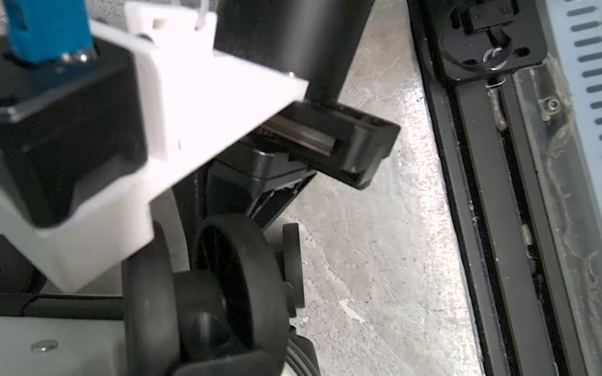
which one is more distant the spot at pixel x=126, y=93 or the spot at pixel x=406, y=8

the spot at pixel x=406, y=8

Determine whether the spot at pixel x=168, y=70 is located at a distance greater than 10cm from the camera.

no

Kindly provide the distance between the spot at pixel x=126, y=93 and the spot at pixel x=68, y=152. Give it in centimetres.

~1.5cm

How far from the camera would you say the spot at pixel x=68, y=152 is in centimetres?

~6.3cm

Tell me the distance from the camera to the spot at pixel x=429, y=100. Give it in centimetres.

~31.1cm

